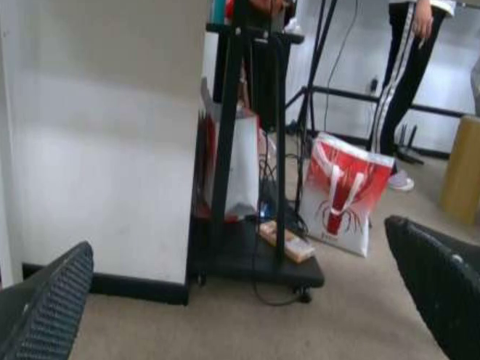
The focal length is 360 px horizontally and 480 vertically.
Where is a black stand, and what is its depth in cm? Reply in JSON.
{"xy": [224, 248], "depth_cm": 110.8}
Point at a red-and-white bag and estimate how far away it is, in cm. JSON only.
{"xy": [346, 176], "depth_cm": 132.3}
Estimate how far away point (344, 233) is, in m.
1.374
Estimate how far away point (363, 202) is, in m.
1.316
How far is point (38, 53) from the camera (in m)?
0.789
